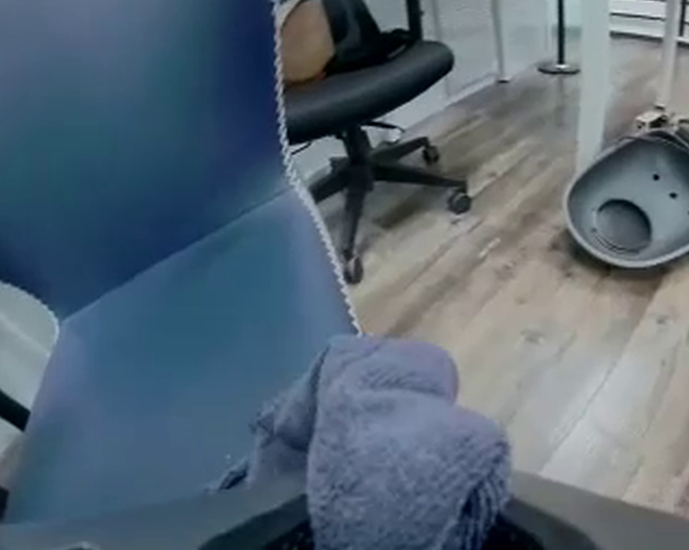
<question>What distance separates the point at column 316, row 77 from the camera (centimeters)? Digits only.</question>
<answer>80.2</answer>
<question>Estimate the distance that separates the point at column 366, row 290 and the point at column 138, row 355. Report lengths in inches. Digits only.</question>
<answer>23.4</answer>
